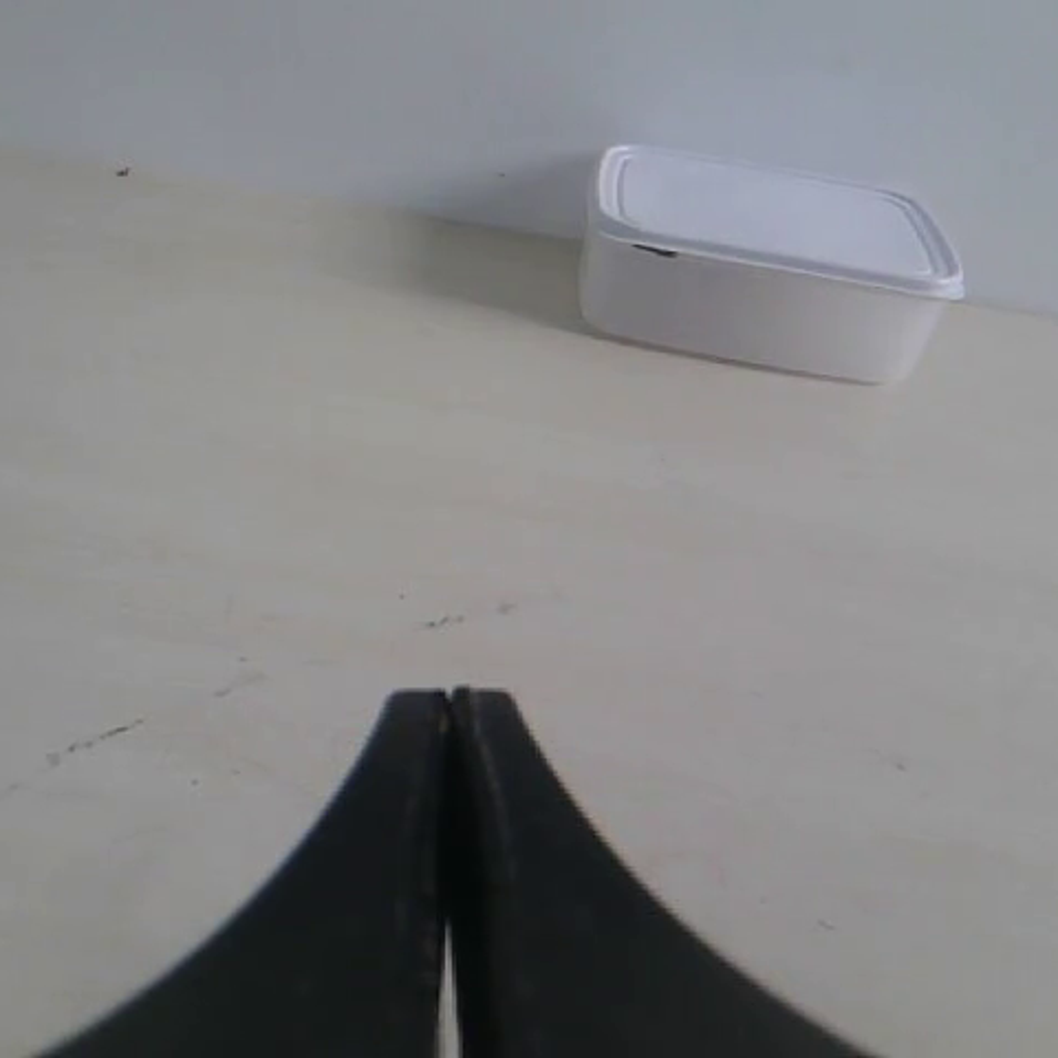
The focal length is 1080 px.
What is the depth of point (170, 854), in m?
0.29
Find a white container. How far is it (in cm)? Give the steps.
Pixel: (713, 258)
Endpoints: (586, 234), (951, 301)
Size in the image = √((951 − 586)² + (301 − 234)²) = 371 px
Actual size ≈ 17.4 cm
Depth = focal length × actual size / size in the image = 1080 × 17.4 / 371 = 50.7 cm
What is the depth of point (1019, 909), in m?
0.31
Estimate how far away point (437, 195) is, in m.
0.66
